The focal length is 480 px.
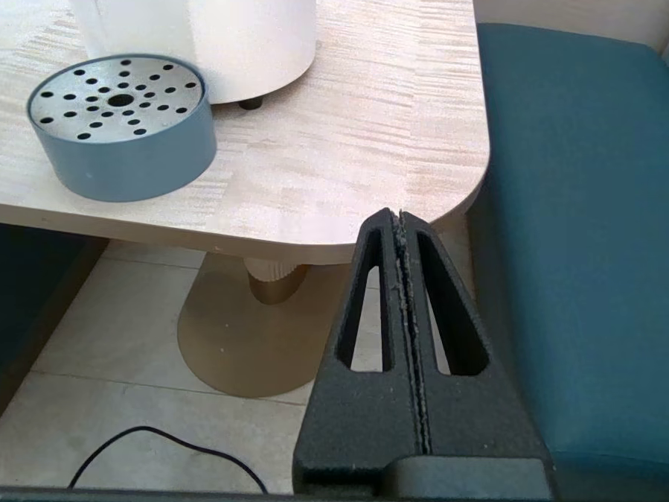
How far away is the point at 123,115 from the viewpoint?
0.334 meters

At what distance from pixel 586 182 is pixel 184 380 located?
2.764ft

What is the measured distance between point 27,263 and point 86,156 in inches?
30.07

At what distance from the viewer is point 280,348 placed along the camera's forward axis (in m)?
1.006

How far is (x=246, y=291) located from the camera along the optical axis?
1.106 metres

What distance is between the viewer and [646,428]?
1.749ft

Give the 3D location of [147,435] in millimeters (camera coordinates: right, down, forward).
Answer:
(-348, 343, 901)

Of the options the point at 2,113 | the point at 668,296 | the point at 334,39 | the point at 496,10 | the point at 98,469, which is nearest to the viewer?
the point at 2,113

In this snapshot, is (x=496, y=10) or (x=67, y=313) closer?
(x=67, y=313)

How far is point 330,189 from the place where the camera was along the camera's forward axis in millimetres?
349

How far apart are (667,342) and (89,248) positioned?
1147mm

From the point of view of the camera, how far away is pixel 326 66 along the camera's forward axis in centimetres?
47.6

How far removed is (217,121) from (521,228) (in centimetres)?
52.8

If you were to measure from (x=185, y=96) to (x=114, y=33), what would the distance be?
0.090 m

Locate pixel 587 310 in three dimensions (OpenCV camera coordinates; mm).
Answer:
(341, 81, 635)

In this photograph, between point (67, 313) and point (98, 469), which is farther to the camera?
point (67, 313)

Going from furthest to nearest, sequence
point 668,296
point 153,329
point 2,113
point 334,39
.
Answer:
1. point 153,329
2. point 668,296
3. point 334,39
4. point 2,113

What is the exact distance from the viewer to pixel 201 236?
32.5cm

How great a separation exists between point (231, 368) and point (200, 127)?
2.362 ft

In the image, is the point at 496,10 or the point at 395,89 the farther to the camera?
the point at 496,10

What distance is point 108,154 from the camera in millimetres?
308

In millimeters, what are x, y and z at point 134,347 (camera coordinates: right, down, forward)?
(-422, 204, 1024)

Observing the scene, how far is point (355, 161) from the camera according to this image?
368mm
